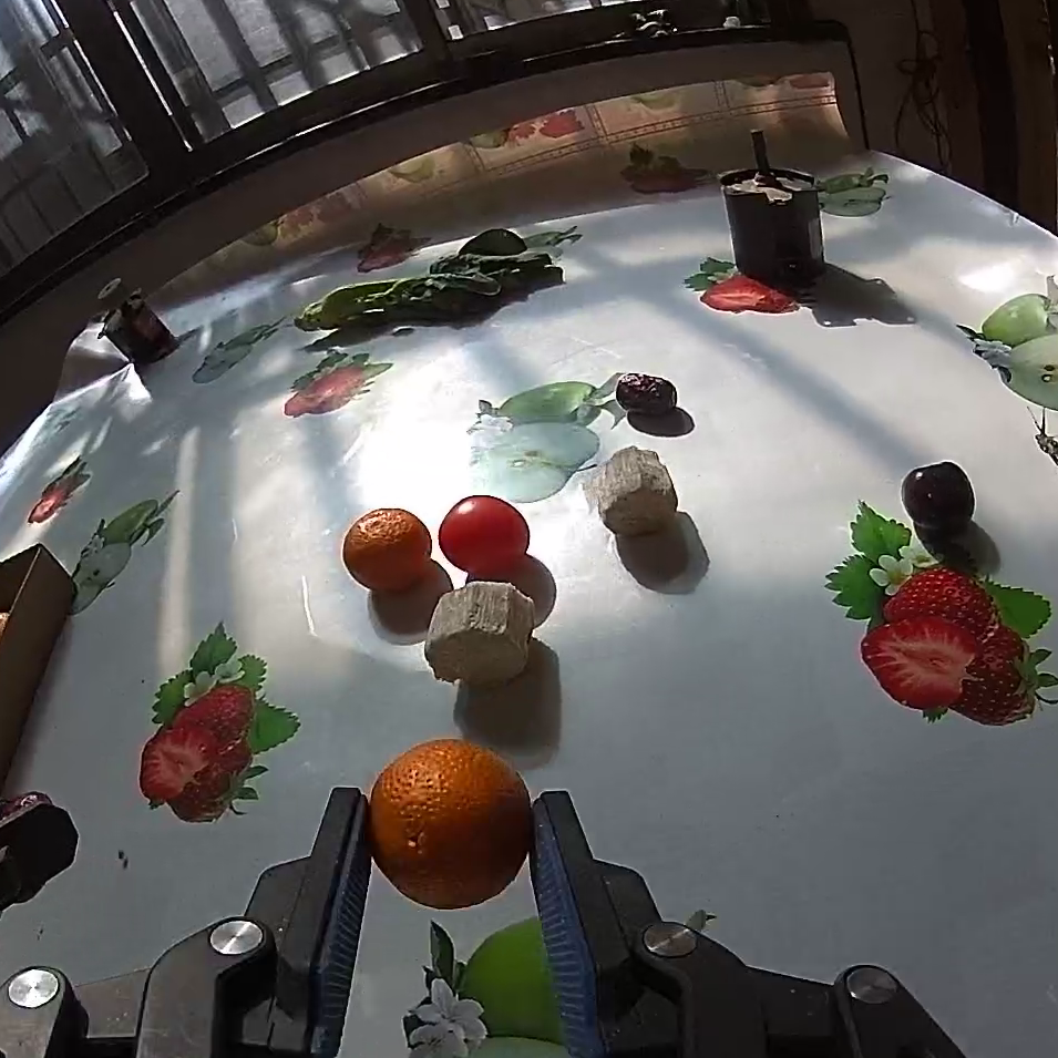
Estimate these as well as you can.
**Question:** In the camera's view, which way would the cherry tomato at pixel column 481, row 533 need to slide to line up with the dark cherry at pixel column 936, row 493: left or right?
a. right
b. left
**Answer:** a

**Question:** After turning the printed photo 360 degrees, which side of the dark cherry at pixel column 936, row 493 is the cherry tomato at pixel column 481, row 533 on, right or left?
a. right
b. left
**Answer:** b

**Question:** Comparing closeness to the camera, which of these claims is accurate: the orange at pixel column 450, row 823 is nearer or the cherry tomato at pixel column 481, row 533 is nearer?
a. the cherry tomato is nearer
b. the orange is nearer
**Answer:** b

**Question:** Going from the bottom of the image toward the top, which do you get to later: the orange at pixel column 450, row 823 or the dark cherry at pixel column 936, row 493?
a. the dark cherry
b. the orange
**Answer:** a

